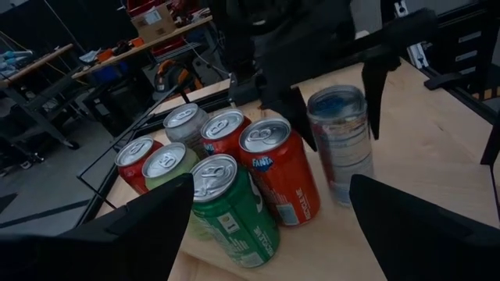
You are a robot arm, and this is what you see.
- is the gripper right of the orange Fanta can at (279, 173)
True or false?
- False.
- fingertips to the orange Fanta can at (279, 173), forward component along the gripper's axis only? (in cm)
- Estimated 11.8 cm.
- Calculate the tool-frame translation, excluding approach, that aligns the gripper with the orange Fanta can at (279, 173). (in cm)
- You'd move 1.6 cm to the right and 5.4 cm down.
